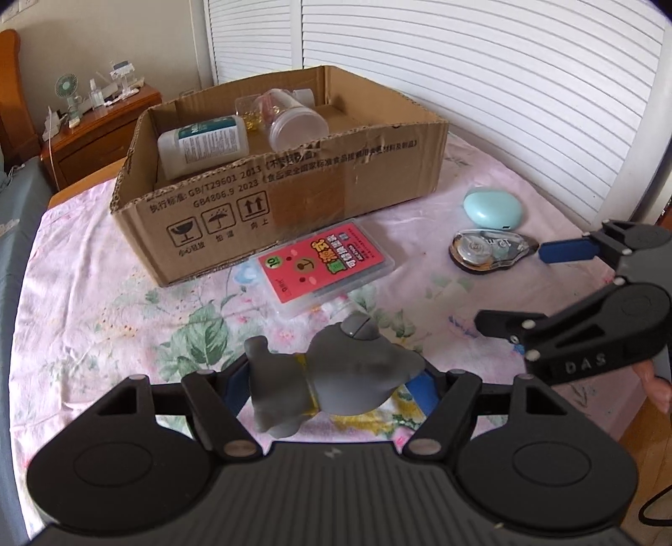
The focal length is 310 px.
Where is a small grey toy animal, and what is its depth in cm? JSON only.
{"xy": [348, 370], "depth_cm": 11.4}
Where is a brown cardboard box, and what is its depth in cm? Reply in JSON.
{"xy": [381, 156], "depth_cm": 21.0}
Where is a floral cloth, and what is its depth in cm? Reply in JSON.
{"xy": [94, 321], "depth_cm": 19.0}
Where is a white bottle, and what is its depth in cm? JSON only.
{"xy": [213, 143], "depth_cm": 24.7}
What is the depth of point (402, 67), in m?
0.48
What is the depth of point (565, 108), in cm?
29.9
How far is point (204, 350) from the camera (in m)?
0.18
